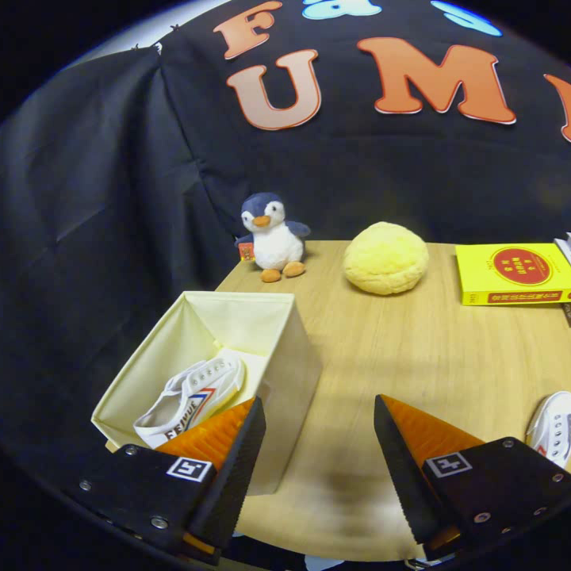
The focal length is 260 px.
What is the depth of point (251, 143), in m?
0.678
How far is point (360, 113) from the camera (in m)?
0.498
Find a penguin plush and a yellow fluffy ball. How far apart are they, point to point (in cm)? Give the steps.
Penguin plush: at (274, 236), depth: about 55.9 cm
Yellow fluffy ball: at (386, 258), depth: about 43.8 cm
Offset in the image plane: about 22.9 cm
Depth offset = 55.9 - 43.8 = 12.1 cm
Straight-line distance = sqrt(offset in the image plane^2 + depth offset^2) = sqrt(22.9^2 + 12.1^2) = 25.9 cm
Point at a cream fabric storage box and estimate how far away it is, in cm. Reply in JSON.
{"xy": [284, 357], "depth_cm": 26.4}
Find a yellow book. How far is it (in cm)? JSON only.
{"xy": [518, 274], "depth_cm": 38.4}
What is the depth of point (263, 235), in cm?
55.5
